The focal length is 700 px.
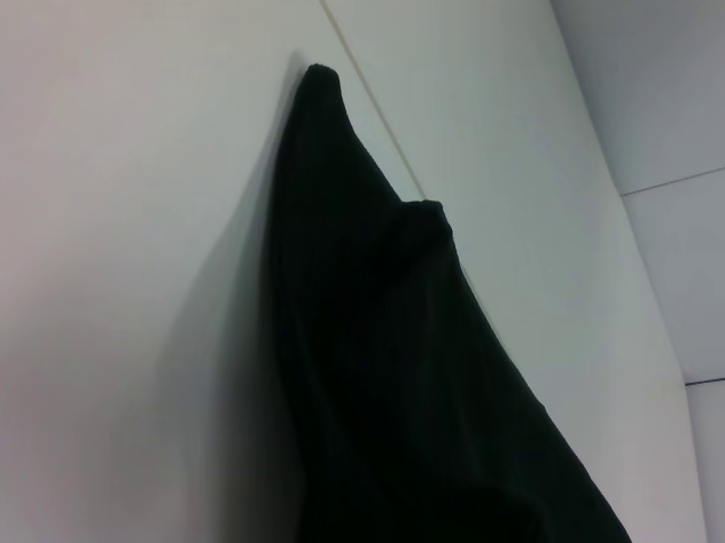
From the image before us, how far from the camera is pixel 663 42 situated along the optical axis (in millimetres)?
811

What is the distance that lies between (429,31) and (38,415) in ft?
1.070

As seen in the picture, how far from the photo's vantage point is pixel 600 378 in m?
0.593

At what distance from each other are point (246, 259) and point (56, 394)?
0.074 m

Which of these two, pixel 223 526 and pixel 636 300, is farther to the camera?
pixel 636 300

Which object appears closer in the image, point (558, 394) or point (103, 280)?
point (103, 280)

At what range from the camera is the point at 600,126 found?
88.9 centimetres

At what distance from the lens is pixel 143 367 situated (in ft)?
0.519

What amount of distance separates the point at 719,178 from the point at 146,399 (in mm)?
913

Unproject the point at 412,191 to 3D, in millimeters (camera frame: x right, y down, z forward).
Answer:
(23, -37, 323)

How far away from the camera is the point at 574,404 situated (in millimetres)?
494

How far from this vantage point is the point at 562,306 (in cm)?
53.2

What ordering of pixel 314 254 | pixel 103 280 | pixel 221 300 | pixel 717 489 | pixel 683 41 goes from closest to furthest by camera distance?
pixel 103 280 < pixel 221 300 < pixel 314 254 < pixel 683 41 < pixel 717 489

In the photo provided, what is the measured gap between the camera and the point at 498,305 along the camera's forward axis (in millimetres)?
396

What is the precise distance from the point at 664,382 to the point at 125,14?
3.016 ft

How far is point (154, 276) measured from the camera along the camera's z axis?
0.168 metres

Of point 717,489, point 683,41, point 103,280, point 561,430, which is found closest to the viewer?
point 103,280

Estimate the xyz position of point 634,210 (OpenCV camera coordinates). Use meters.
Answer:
(0.370, -0.084, 0.963)

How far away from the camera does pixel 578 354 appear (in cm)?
54.4

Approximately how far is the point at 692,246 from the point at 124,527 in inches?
38.73

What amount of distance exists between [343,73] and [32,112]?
0.159 meters

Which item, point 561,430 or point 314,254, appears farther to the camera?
point 561,430

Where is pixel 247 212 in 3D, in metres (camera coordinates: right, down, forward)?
(-0.034, -0.017, 0.206)
